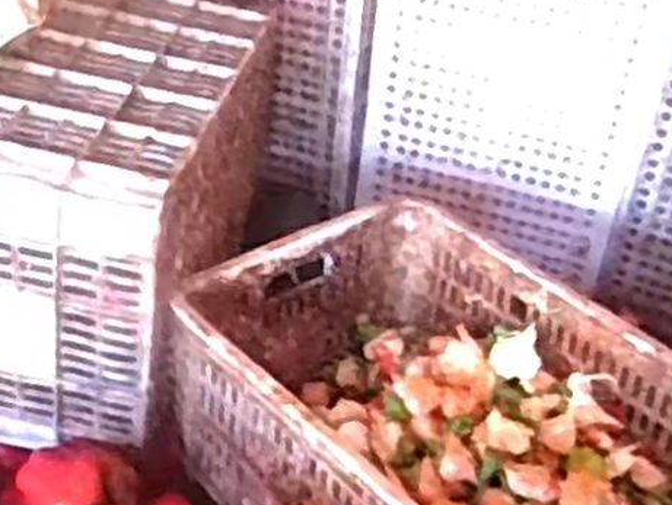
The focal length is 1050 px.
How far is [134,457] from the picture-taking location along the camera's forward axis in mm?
1026

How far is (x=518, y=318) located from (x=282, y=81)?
1.725ft

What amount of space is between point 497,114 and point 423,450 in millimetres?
514

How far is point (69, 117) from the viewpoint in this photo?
100.5 cm

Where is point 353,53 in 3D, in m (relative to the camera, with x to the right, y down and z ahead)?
(0.023, -0.263, 1.398)

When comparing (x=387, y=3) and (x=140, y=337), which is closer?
(x=140, y=337)

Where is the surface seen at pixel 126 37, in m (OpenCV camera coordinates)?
(-0.234, -0.239, 1.172)

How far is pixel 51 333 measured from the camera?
99.2 centimetres

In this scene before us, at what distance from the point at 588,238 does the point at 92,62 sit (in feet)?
2.294

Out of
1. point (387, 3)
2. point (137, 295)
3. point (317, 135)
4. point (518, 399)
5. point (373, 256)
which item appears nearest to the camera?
point (137, 295)

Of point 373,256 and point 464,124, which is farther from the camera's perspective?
point 464,124

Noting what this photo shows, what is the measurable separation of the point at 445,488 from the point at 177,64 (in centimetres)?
53.3

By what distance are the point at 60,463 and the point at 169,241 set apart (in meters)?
0.244

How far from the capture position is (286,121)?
149.4 cm

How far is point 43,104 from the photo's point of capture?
3.338 ft

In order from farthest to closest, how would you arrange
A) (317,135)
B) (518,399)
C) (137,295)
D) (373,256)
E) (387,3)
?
(317,135)
(387,3)
(373,256)
(518,399)
(137,295)

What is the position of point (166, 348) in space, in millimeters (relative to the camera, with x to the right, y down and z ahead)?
(-168, 95, 1035)

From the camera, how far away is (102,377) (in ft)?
3.330

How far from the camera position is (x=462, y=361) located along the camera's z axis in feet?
3.621

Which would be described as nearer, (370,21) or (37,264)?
(37,264)

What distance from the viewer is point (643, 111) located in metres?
1.299

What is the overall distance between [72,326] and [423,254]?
16.75 inches

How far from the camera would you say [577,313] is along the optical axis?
3.511 ft
